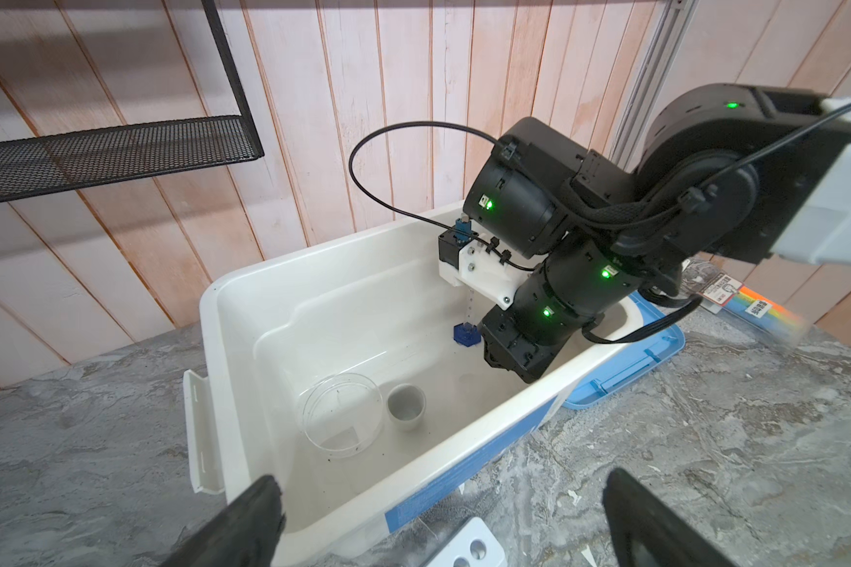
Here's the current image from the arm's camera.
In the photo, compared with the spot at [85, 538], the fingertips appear higher.
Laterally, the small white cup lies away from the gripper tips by 3.6 centimeters left.
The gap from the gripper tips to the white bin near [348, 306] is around 30.8 centimeters.
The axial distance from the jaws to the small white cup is 23.1 centimeters.
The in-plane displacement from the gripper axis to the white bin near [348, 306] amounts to 10.3 centimeters left and 8.6 centimeters down.
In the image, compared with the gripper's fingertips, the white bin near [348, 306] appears higher.
